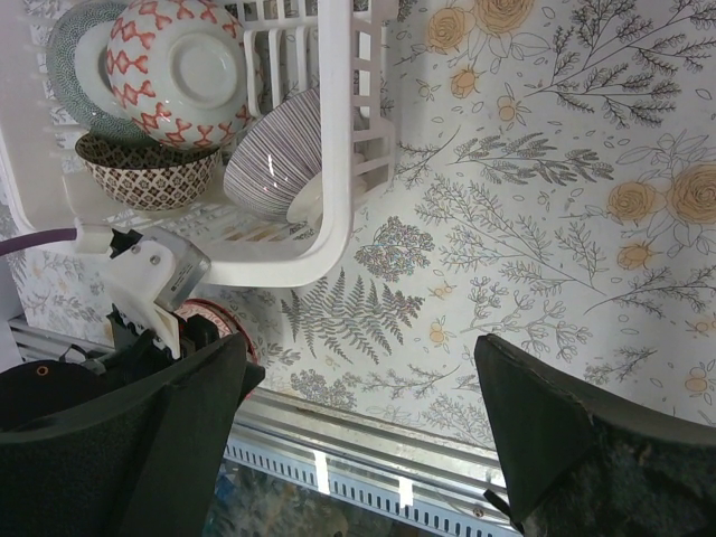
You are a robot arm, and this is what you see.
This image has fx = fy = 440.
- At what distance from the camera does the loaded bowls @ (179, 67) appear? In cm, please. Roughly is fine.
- 30 cm.
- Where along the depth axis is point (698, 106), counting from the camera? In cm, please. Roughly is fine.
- 27 cm.
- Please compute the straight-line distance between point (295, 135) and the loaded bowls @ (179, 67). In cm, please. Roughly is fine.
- 11 cm.
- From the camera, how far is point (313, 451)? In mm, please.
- 515 mm.
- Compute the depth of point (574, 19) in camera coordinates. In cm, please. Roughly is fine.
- 28 cm.
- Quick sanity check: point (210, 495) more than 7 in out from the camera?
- No.
